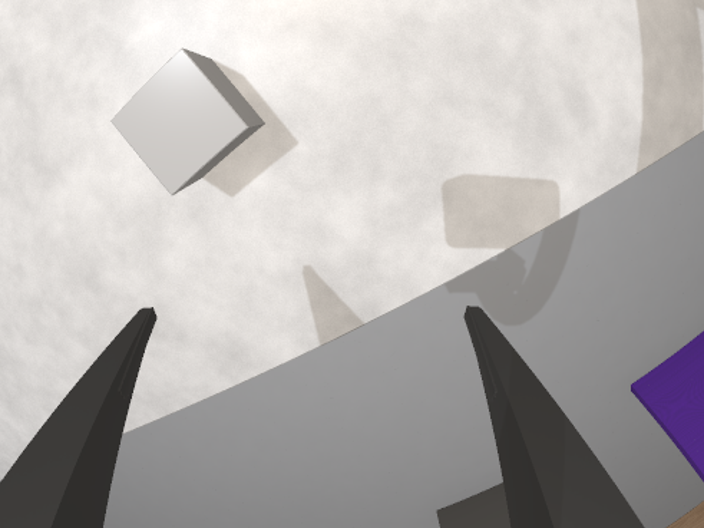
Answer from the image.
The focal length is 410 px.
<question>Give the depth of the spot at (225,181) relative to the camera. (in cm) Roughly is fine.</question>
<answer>22 centimeters</answer>
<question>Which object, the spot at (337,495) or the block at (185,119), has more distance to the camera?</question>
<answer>the spot at (337,495)</answer>
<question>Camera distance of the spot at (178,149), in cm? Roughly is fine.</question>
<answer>16 centimeters</answer>
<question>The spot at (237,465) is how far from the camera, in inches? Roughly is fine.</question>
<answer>45 inches</answer>
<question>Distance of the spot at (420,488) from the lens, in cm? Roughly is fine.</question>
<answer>122 centimeters</answer>
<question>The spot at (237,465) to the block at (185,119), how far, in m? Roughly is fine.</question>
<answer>1.24 meters</answer>
